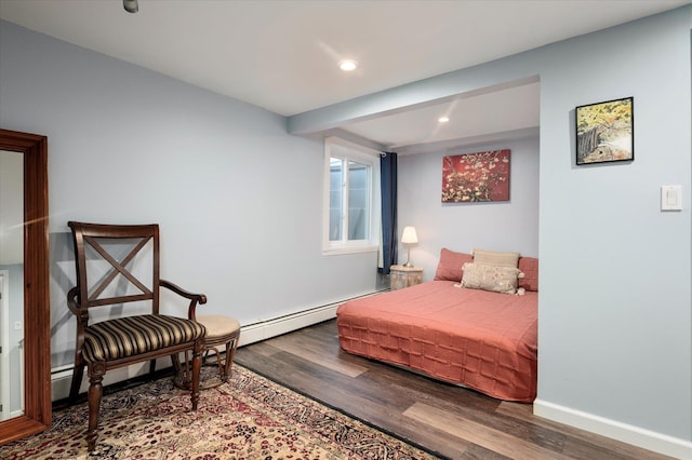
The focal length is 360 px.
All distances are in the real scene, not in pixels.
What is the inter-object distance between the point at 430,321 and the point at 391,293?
102 cm

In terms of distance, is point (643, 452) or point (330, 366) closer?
point (643, 452)

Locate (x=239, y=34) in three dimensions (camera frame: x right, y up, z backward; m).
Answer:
(-0.64, 1.18, -2.14)

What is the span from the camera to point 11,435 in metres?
1.92

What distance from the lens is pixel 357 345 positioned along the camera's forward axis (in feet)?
10.3

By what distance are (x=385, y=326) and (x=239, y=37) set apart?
2.35 m

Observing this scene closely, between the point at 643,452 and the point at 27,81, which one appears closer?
the point at 643,452

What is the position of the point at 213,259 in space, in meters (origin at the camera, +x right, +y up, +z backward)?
(-1.18, -0.26, -3.16)

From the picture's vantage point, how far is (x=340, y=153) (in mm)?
4641

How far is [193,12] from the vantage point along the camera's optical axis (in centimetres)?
193

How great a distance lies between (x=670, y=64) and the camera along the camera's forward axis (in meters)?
1.82

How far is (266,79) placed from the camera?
281 cm

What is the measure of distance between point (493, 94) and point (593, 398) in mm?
2346

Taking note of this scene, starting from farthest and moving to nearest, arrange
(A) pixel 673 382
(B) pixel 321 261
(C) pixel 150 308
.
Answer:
(B) pixel 321 261 → (C) pixel 150 308 → (A) pixel 673 382

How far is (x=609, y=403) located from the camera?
6.49 ft

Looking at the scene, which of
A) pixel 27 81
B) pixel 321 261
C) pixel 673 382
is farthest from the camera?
pixel 321 261

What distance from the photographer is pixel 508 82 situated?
2.35 meters

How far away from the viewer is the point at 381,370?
2.89 meters

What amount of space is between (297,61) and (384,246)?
123 inches

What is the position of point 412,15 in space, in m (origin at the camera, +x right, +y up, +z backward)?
(0.36, 1.16, -1.92)

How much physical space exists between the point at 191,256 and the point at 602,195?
2958mm

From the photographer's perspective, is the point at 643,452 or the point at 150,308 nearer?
the point at 643,452

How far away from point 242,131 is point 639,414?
11.5 ft
